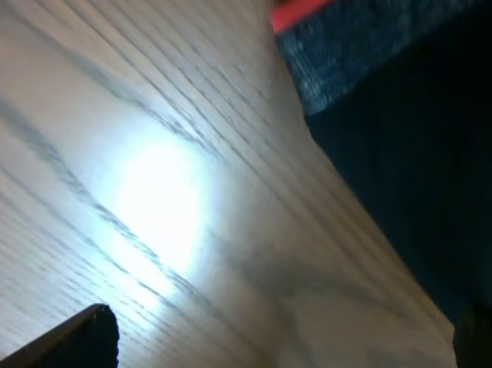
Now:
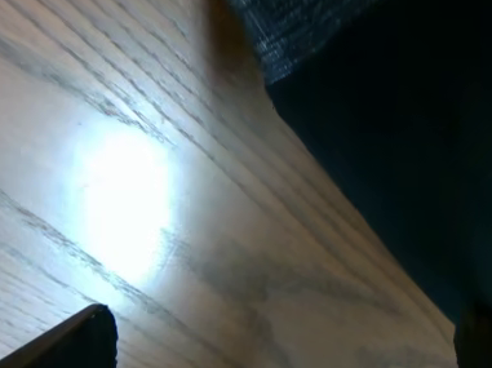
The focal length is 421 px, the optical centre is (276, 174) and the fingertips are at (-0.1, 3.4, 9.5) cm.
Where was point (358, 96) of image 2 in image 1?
[380, 127]
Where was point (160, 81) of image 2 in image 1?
[220, 109]
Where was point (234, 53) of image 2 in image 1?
[282, 89]
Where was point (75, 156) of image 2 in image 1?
[145, 165]
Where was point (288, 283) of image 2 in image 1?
[313, 283]
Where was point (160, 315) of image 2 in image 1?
[203, 304]
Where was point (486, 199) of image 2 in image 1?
[487, 220]
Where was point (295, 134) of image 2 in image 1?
[326, 157]
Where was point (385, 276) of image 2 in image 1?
[397, 283]
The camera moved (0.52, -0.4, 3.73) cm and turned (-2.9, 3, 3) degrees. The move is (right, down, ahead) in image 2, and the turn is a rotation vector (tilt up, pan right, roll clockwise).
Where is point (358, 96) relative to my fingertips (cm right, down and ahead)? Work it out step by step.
Same point in image 1: (380, 127)
Lens distortion: small
Corrected for the turn = (380, 127) rotated by (2.9, -3, -3) degrees = (354, 101)
Disparity in y = 101 - 96 = 5 px, too small to triangulate
Depth ≈ 17.1 cm
Right of the camera = (x - centre x) × depth / focal length = (358 - 276) × 17.1 / 421 = 3.3 cm
Down from the camera = (y - centre y) × depth / focal length = (96 - 174) × 17.1 / 421 = -3.2 cm
From the fingertips = (right, down, depth) - fingertips = (3.3, -3.2, 17.1) - (-0.1, 3.4, 9.5) = (3.4, -6.6, 7.6) cm
Is that point where the fingertips would close? no
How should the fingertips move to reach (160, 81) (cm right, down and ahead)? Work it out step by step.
Same point in image 1: (220, 109)
Lens distortion: small
Corrected for the turn = (220, 109) rotated by (2.9, -3, -3) degrees = (193, 90)
Disparity in x = 193 - 160 = 33 px
Pixels from centre = 193 - 276 = -83 px
Depth = (focal length × move right - pixels from centre × move ahead) / disparity = (421 × 0.52 - (-83) × 3.73) / 33 = (218.92 - (-309.59)) / 33 = 528.51 / 33 = 16.0 cm
Right of the camera = (x - centre x) × depth / focal length = (160 - 276) × 16.0 / 421 = -4.4 cm
Down from the camera = (y - centre y) × depth / focal length = (81 - 174) × 16.0 / 421 = -3.5 cm
From the fingertips = (right, down, depth) - fingertips = (-4.4, -3.5, 16.0) - (-0.1, 3.4, 9.5) = (-4.3, -6.9, 6.5) cm
Is that point where the fingertips would close? no
